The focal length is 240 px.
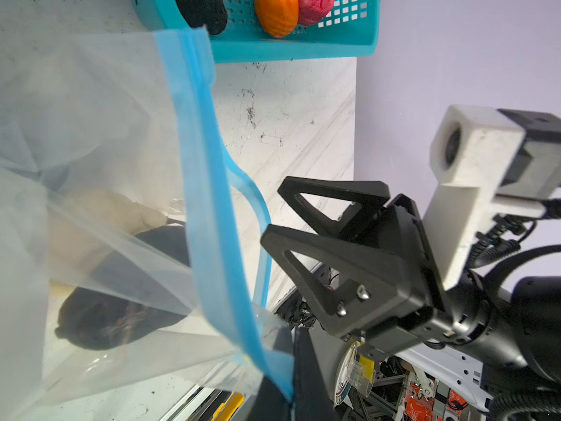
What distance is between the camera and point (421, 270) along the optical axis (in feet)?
0.434

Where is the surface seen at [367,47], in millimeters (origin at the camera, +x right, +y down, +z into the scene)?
(133, -231, 348)

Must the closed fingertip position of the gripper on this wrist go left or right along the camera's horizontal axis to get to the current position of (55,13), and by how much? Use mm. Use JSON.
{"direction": "left", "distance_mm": 170}

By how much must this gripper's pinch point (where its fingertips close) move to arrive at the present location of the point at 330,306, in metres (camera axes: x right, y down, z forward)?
(0.028, 0.008, 0.057)

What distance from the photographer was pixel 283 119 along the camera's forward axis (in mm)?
387

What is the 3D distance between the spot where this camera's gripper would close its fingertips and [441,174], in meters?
0.103

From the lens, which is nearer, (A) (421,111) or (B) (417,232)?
(B) (417,232)

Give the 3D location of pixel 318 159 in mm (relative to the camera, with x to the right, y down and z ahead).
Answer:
(79, -99, 486)

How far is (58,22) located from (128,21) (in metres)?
0.050

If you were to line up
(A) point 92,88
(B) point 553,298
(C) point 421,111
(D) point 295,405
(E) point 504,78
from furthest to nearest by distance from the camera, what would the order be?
(C) point 421,111, (E) point 504,78, (A) point 92,88, (B) point 553,298, (D) point 295,405

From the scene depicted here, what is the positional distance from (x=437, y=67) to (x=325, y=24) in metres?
0.296

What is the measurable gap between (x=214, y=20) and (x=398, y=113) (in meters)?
0.510

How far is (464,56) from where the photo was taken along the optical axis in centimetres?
46.6

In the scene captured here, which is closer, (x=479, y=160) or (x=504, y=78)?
(x=479, y=160)

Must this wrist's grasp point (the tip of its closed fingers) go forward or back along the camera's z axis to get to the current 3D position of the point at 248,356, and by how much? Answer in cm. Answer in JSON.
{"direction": "back", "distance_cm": 1.7}

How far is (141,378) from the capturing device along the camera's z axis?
0.288 m

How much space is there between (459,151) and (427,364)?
0.400 metres

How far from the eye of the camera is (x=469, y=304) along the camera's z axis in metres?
0.151

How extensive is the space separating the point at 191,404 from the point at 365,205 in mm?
374

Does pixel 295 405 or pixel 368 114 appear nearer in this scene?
pixel 295 405

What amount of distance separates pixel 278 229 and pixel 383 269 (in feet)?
0.200

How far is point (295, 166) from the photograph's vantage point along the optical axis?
17.08 inches

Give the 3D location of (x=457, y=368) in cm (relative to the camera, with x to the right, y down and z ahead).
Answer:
(26.8, 22.2, 34.3)

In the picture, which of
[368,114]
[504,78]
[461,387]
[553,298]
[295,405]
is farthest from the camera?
[368,114]

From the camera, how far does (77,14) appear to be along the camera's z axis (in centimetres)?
19.1

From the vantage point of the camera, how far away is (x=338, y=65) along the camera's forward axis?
1.573ft

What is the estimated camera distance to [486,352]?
16.0cm
